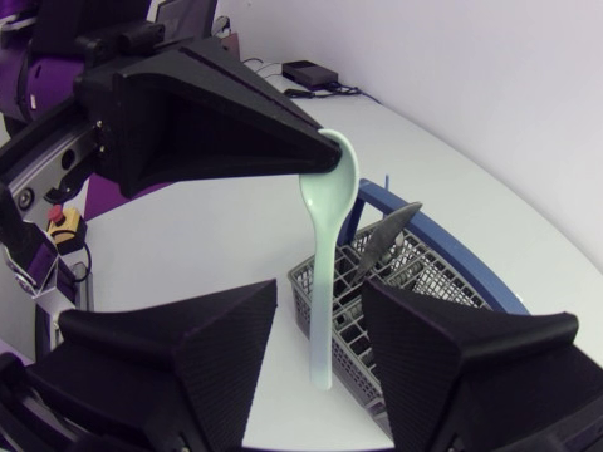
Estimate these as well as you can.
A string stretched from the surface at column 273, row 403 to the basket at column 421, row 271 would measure 0.229 m.
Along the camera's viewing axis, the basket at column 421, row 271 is 0.273 m out.
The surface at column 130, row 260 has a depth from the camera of 0.439 m.
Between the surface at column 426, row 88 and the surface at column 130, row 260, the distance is 0.820 m.
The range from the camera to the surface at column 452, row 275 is 0.270 m.
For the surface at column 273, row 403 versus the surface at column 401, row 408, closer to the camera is the surface at column 401, row 408.
